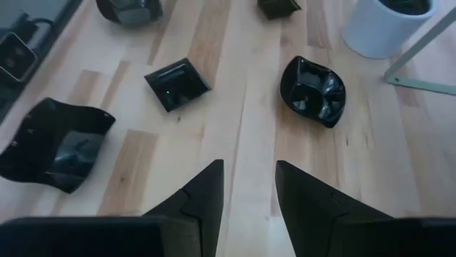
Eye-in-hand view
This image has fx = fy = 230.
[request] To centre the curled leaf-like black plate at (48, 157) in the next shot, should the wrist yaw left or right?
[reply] left
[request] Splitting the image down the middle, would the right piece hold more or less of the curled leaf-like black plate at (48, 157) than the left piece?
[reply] less
